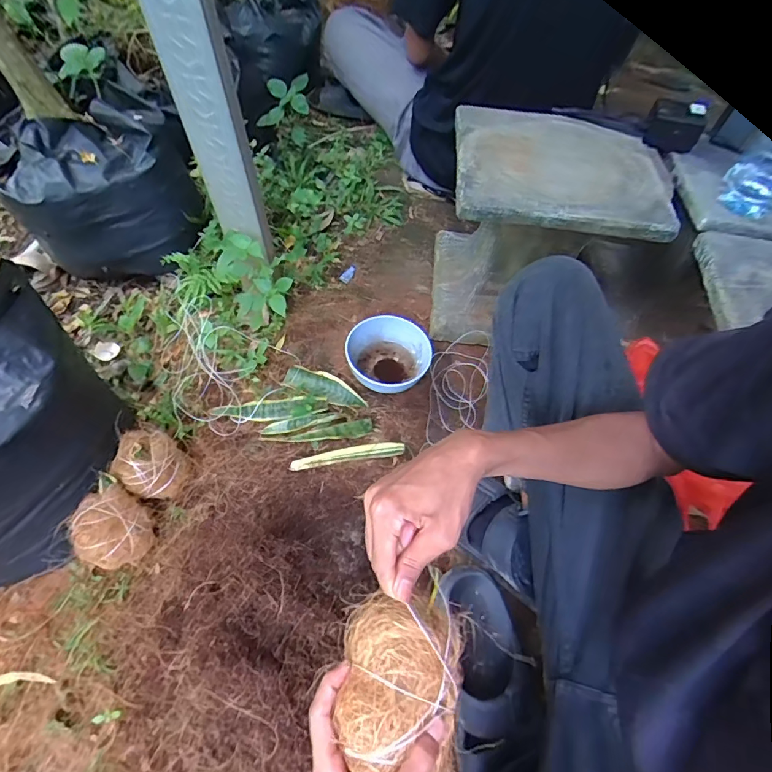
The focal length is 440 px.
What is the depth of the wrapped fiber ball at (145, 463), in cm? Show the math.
Opposite edges: (110, 465), (192, 465)
Real span ≈ 11.9 cm
Span in pixels = 192 - 110 = 82 px
Depth = focal length × real span / span in pixels = 440 × 11.9 / 82 = 63.9 cm
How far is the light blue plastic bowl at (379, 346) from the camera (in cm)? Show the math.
Opposite edges: (344, 354), (433, 354)
Real span ≈ 16.0 cm
Span in pixels = 433 - 344 = 89 px
Depth = focal length × real span / span in pixels = 440 × 16.0 / 89 = 79.1 cm
